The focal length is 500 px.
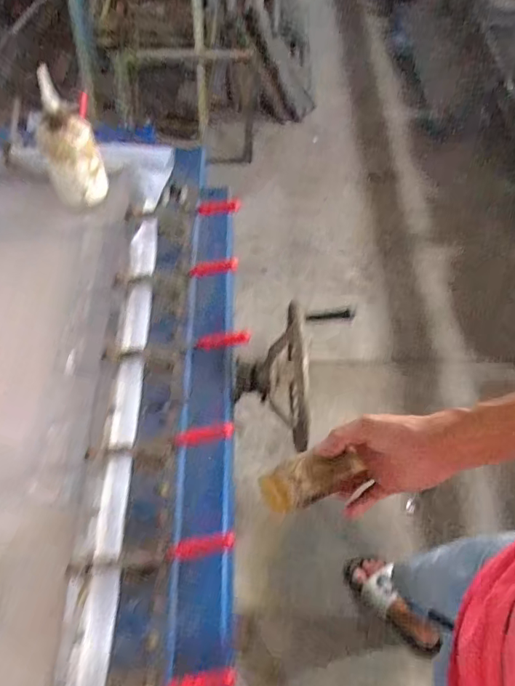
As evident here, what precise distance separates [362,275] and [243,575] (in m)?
1.00

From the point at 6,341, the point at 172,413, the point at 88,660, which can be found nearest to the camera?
the point at 88,660

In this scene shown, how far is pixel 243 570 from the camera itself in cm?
132.9

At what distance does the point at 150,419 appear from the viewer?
0.79 meters

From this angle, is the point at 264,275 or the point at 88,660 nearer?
the point at 88,660

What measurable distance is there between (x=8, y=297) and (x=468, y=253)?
1.40 m

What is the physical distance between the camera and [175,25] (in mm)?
1636

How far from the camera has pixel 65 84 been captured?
1983mm

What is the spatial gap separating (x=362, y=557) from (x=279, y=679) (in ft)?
1.22

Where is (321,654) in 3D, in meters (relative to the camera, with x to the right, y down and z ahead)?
(0.161, 0.782, 1.253)

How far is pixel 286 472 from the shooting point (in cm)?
51.2

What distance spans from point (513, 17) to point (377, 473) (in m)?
1.46

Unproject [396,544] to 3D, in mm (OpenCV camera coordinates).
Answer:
(392, 571, 1414)

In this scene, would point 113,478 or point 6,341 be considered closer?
point 113,478

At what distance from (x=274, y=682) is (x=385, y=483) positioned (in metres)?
0.97

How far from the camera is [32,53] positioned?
1.97 m

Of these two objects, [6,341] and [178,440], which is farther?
[6,341]

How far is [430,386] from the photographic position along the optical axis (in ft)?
5.08

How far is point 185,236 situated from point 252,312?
75.4 centimetres

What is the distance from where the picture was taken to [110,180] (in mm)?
946

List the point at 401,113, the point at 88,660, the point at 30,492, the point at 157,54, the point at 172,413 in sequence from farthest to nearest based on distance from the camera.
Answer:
the point at 157,54, the point at 401,113, the point at 172,413, the point at 30,492, the point at 88,660

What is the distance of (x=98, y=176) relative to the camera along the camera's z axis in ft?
3.01

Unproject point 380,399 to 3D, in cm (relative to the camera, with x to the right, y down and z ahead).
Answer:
(38.2, 17.5, 154.9)
